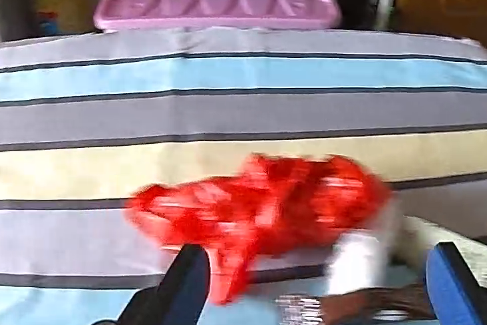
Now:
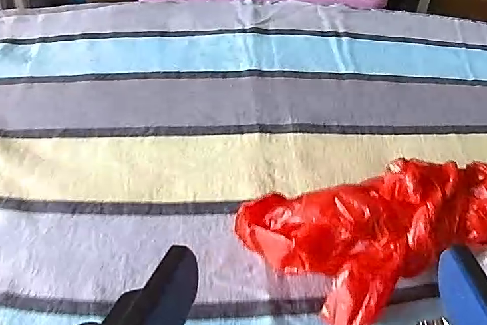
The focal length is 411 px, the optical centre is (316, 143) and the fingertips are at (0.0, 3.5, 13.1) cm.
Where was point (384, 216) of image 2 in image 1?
[243, 201]
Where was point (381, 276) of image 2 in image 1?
[241, 253]
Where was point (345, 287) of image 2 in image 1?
[215, 263]
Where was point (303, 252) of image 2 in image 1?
[179, 232]
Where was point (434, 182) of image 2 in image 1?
[285, 173]
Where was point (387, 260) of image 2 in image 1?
[243, 238]
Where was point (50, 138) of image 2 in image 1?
[7, 151]
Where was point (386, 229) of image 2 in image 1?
[245, 212]
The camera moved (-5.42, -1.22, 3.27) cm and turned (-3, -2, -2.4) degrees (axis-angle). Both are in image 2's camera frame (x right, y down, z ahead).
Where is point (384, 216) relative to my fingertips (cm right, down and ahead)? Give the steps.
Same point in image 1: (243, 201)
Lens distortion: small
Corrected for the turn = (243, 201) rotated by (3, 2, 2.4) degrees = (256, 176)
Disparity in x = 256 − 384 = -128 px
Pixels from centre = 256 − 316 = -60 px
Depth = (focal length × move right − pixels from centre × move ahead) ÷ disparity = (411 × (-5.42) − (-60) × 3.27) ÷ (-128) = (-2227.62 − (-196.2)) ÷ (-128) = -2031.42 ÷ (-128) = 15.9 cm
Right of the camera = (x − centre x) × depth ÷ focal length = (384 − 316) × 15.9 ÷ 411 = 2.6 cm
Down from the camera = (y − centre y) × depth ÷ focal length = (216 − 143) × 15.9 ÷ 411 = 2.8 cm
Offset = (right, down, depth) − fingertips = (2.6, 2.8, 15.9) − (0.0, 3.5, 13.1) = (2.6, -0.7, 2.8) cm
Is that point where the fingertips would close? no
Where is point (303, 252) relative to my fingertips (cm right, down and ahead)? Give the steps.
Same point in image 1: (179, 232)
Lens distortion: too large to triangulate
Depth ≈ 15.1 cm
Right of the camera = (x − centre x) × depth ÷ focal length = (303 − 316) × 15.1 ÷ 411 = -0.5 cm
Down from the camera = (y − centre y) × depth ÷ focal length = (252 − 143) × 15.1 ÷ 411 = 4.0 cm
Offset = (right, down, depth) − fingertips = (-0.5, 4.0, 15.1) − (0.0, 3.5, 13.1) = (-0.5, 0.5, 2.0) cm
Is that point where the fingertips would close? no
